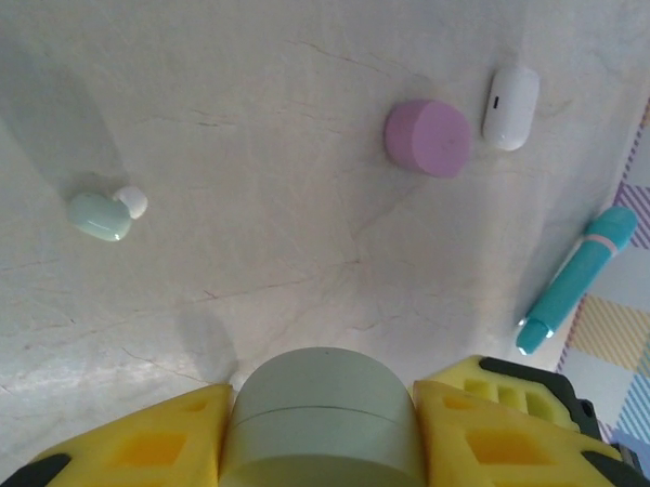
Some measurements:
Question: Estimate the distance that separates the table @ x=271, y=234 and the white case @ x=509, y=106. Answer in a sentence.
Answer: It's about 8.0in.

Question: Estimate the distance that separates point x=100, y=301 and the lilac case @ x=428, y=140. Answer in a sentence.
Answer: It's about 7.2in.

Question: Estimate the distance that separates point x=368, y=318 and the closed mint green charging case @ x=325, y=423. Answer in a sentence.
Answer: It's about 8.9in.

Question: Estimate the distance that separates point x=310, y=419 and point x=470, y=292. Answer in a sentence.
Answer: It's about 13.2in.

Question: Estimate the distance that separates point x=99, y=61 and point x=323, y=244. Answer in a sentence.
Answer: It's about 5.5in.

